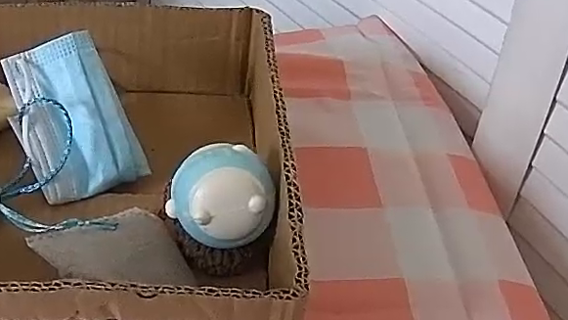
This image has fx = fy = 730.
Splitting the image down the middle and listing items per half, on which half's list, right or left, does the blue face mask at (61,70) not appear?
right
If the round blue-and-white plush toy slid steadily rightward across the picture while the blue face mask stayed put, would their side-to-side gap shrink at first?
no
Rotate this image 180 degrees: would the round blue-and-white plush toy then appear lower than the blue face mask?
no
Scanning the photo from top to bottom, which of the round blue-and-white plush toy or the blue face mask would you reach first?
the blue face mask
